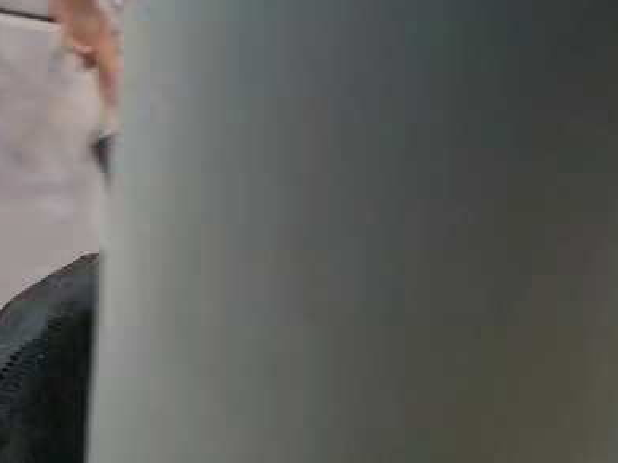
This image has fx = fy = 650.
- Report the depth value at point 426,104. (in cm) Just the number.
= 3.9
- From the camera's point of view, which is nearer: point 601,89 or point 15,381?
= point 601,89
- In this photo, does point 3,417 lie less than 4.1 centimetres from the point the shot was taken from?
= No
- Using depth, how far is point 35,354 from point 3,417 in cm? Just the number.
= 0.7
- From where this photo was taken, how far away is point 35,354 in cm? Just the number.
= 6.6
